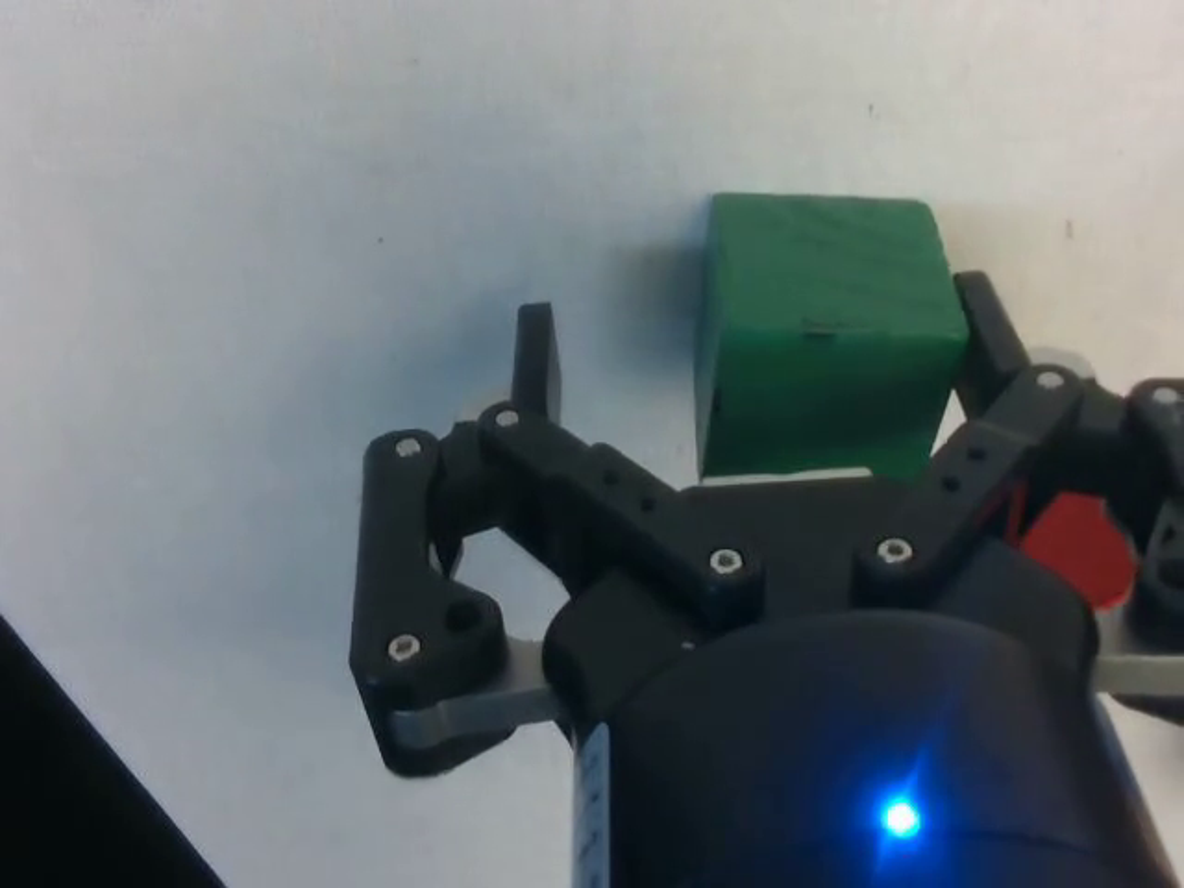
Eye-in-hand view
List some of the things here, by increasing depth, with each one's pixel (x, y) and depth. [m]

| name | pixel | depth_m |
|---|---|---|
| green wooden block | [833, 333] | 0.215 |
| red object | [1073, 537] | 0.334 |

